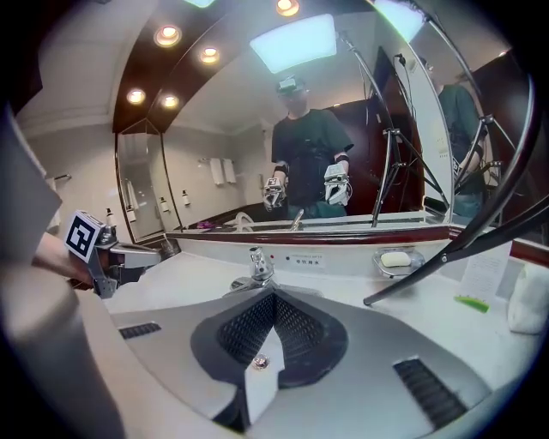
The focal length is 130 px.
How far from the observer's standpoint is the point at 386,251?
0.725 ft

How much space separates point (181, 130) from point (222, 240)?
1.654 metres

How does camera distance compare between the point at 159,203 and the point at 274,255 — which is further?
the point at 159,203

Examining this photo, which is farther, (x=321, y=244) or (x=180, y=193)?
(x=180, y=193)

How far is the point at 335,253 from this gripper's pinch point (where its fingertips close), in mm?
242

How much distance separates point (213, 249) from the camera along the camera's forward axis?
54.0 centimetres

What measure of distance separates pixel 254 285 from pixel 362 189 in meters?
1.048

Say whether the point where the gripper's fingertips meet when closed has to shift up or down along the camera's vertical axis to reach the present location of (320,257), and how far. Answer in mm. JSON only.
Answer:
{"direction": "down", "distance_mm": 39}

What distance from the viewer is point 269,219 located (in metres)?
2.044

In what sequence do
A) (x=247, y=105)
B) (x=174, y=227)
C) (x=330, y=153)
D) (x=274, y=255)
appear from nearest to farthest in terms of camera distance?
1. (x=274, y=255)
2. (x=330, y=153)
3. (x=174, y=227)
4. (x=247, y=105)

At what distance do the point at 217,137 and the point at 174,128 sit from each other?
0.642m

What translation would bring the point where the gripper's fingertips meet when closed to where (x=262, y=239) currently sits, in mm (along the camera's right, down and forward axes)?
(-30, 1, 273)

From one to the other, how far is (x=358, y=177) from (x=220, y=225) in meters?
1.597

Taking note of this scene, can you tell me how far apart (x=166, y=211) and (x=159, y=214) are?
8.6 centimetres

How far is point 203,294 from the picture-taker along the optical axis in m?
0.339

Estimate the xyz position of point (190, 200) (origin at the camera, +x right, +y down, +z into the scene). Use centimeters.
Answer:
(-97.4, -24.5, 133.0)

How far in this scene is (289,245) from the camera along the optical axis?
33.9 centimetres

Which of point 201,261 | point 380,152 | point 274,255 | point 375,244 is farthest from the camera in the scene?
point 380,152

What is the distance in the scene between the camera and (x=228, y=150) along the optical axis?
1796 millimetres

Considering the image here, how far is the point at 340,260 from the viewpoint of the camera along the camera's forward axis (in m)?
0.292

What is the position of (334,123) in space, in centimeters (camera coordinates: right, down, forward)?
(35.3, -58.1, 62.4)

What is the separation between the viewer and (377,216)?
34.2cm

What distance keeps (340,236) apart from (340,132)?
704 mm

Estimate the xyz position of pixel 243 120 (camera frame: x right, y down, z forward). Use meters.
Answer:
(-0.489, -1.529, 1.640)

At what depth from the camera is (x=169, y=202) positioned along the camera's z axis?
1138mm

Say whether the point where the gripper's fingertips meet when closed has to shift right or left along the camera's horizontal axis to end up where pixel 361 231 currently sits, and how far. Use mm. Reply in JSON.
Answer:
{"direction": "right", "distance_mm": 197}
